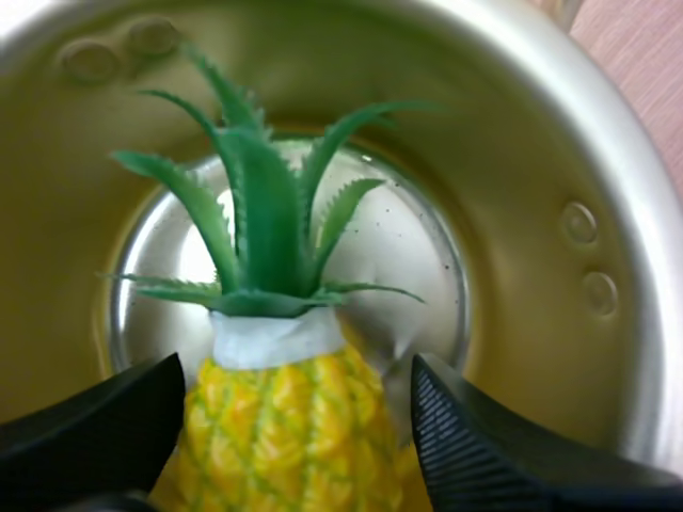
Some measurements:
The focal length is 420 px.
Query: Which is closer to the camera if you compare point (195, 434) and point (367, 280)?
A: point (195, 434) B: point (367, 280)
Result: A
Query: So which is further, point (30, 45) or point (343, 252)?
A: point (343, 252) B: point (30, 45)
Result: A
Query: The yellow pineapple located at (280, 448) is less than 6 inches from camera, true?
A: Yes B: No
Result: A
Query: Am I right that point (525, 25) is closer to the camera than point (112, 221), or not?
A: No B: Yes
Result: B
